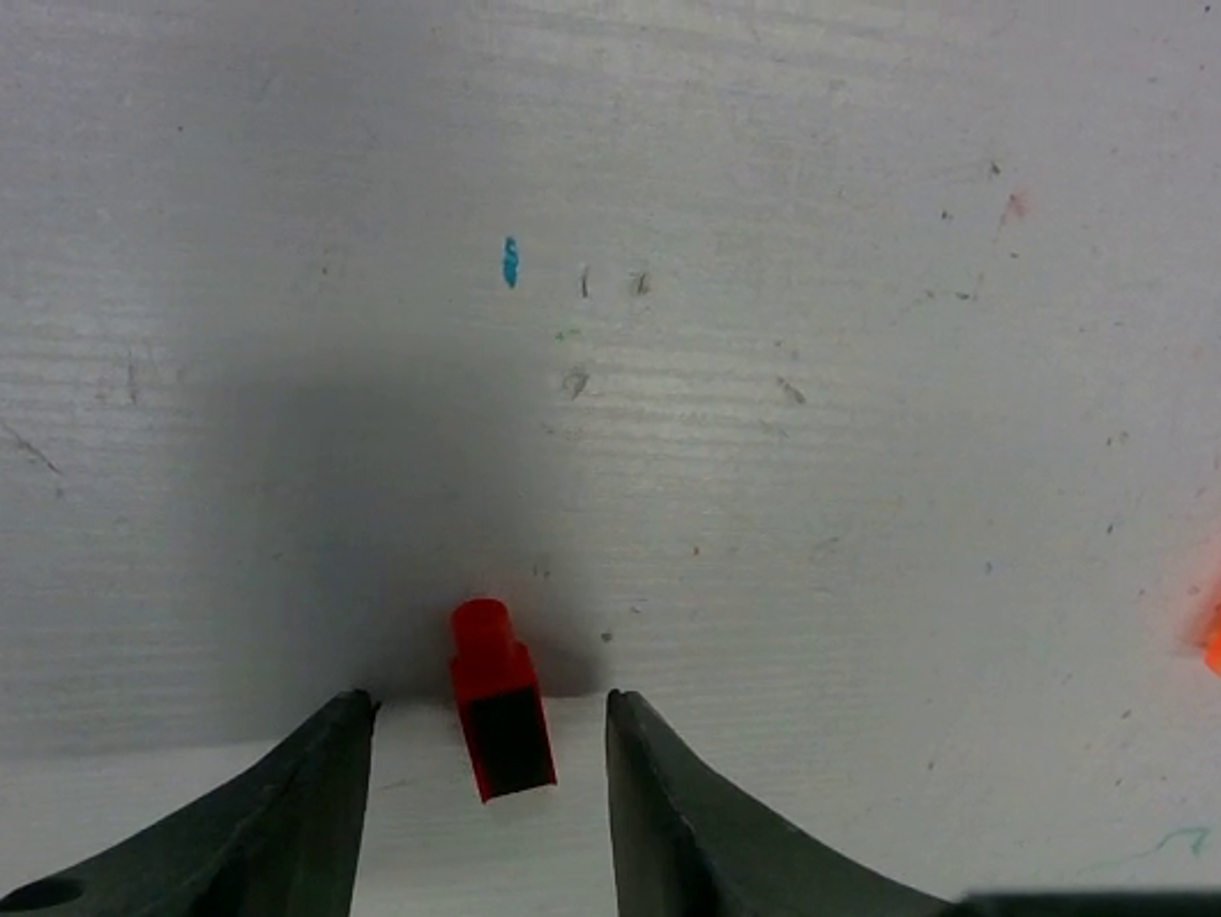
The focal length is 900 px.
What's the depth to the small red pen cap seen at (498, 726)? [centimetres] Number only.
14.4
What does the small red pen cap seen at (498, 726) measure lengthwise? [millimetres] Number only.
33
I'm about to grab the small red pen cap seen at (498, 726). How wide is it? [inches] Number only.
0.5
